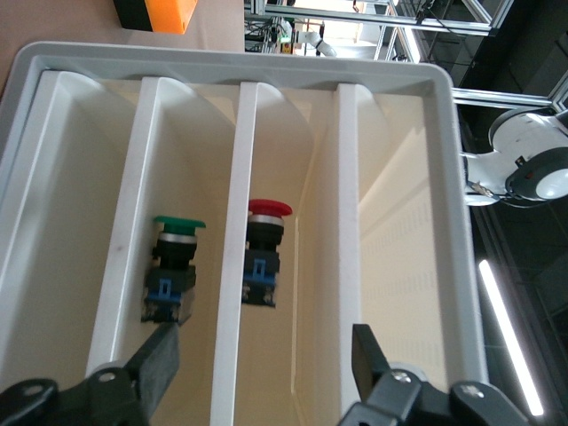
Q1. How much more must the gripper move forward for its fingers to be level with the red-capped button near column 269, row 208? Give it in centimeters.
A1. 10.3

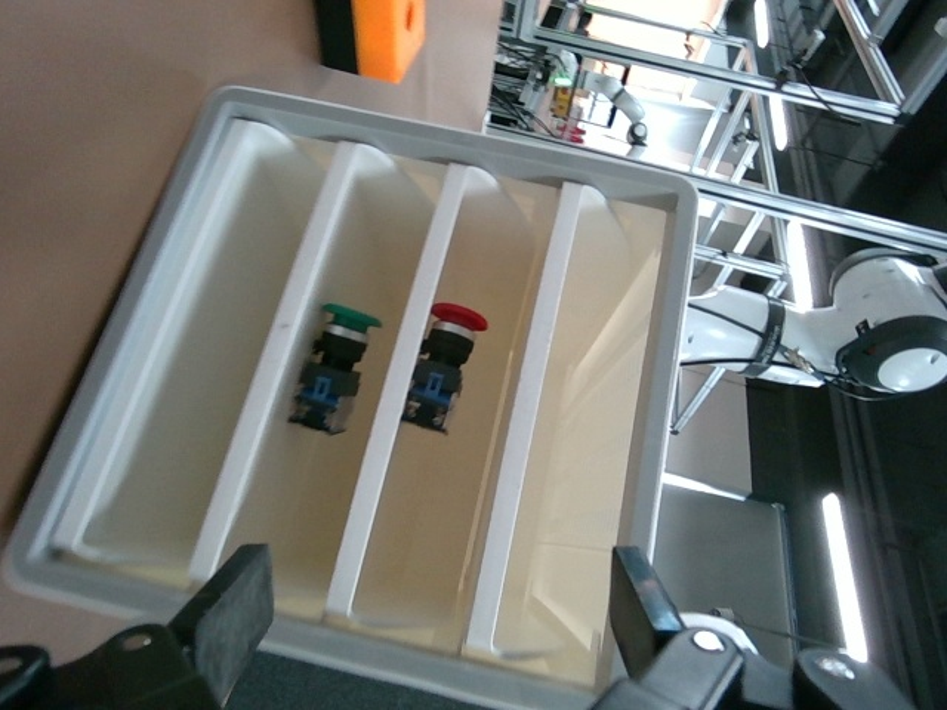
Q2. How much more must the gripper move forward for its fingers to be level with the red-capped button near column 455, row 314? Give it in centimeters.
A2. 20.2

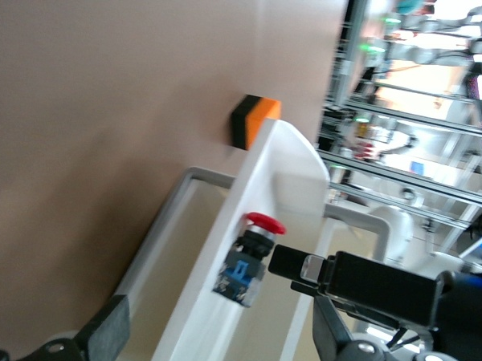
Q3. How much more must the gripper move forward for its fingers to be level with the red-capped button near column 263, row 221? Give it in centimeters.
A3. 9.2

